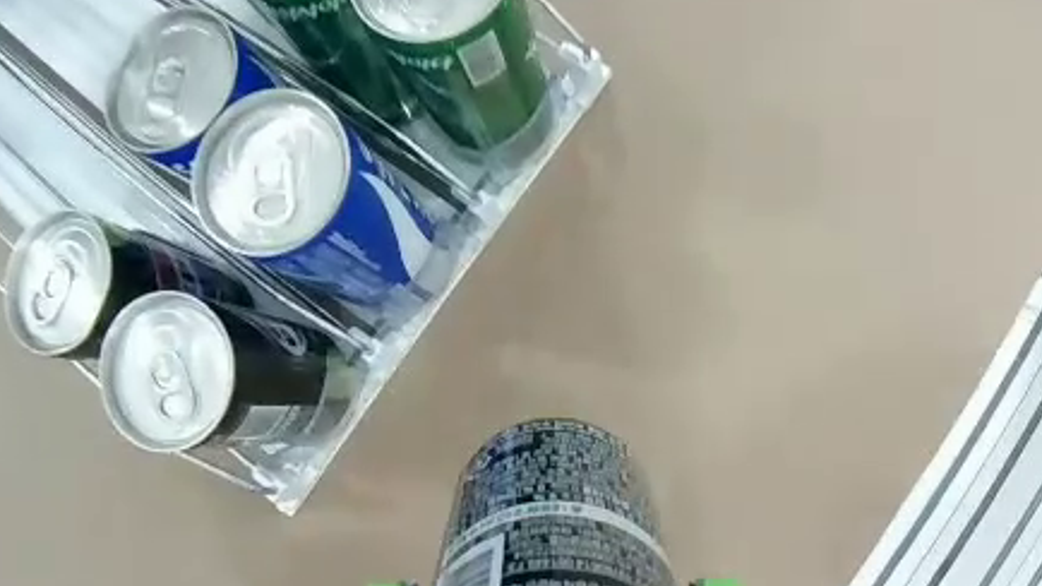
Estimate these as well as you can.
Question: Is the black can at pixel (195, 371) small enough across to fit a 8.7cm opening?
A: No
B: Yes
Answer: B

